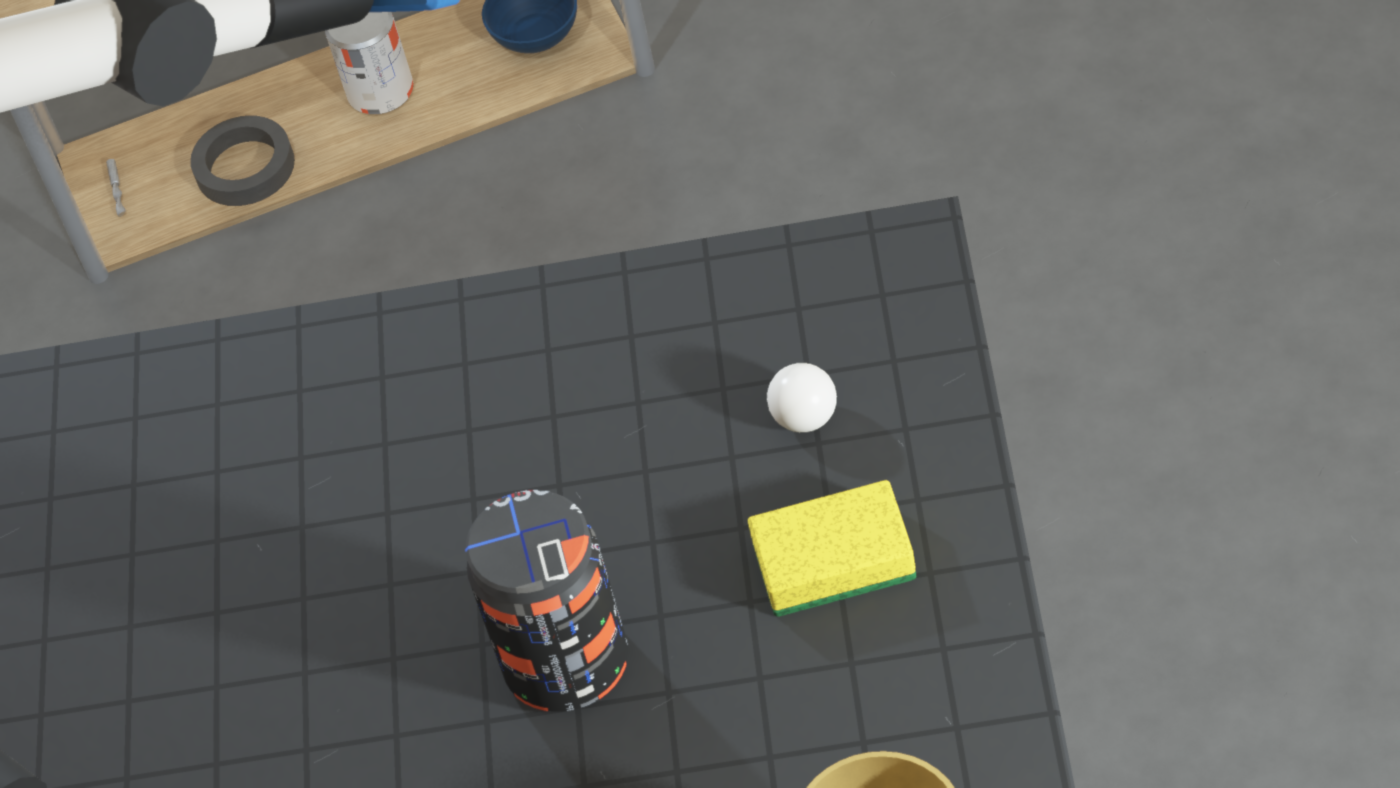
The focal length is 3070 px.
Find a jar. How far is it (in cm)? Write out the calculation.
Location: (546, 600)
Endpoints: (484, 623), (608, 578)
Apparent span = √((608 - 484)² + (623 - 578)²) = 132 px
True span ≈ 7.3 cm
Depth = focal length · true span / apparent span = 3070 · 7.3 / 132 = 169.8 cm
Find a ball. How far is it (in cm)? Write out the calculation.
Location: (801, 397)
Endpoints: (767, 397), (835, 397)
Apparent span = 835 - 767 = 68 px
True span ≈ 4.1 cm
Depth = focal length · true span / apparent span = 3070 · 4.1 / 68 = 185.1 cm
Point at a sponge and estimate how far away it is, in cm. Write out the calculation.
Location: (832, 548)
Endpoints: (760, 567), (904, 528)
Apparent span = √((904 - 760)² + (567 - 528)²) = 149 px
True span ≈ 8.7 cm
Depth = focal length · true span / apparent span = 3070 · 8.7 / 149 = 179.3 cm
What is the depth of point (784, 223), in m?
3.17
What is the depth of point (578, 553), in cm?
168.7
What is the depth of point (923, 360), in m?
1.90
